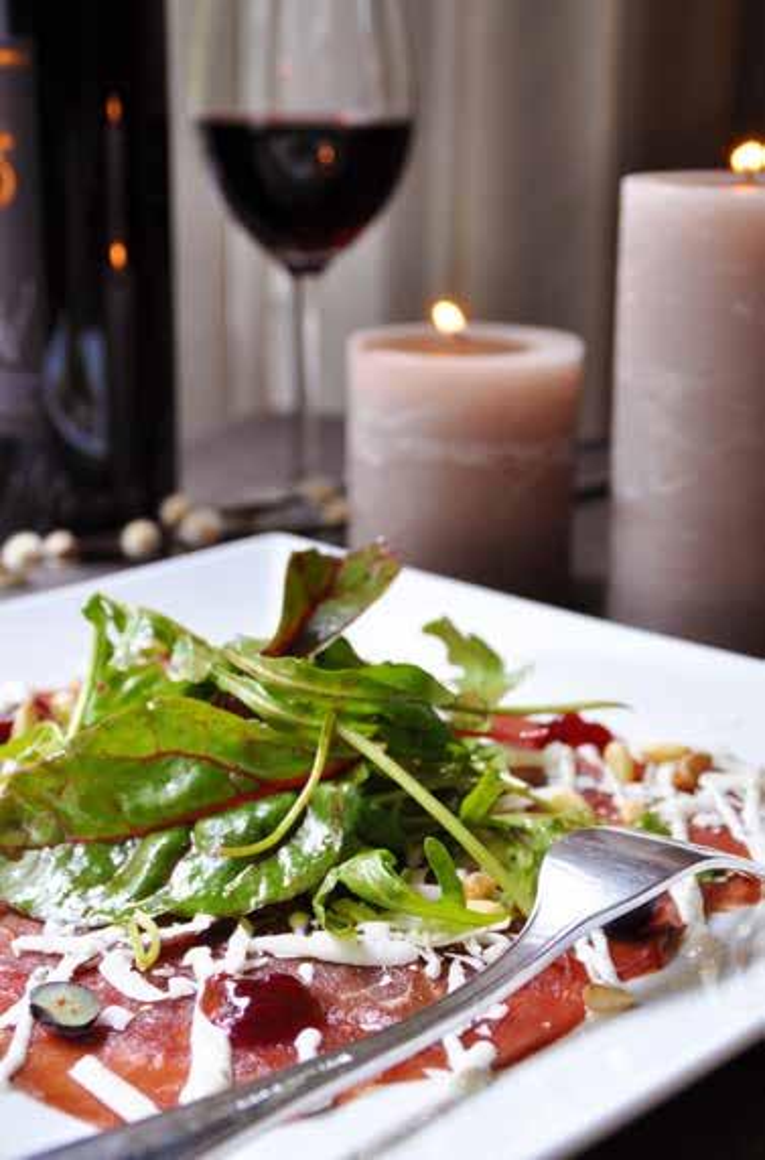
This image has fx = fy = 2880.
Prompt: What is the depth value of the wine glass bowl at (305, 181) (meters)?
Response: 0.90 m

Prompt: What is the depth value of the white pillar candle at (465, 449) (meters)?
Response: 0.82 m

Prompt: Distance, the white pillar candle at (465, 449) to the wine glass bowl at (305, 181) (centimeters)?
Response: 13 cm

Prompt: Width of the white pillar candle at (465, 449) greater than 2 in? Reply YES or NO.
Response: YES

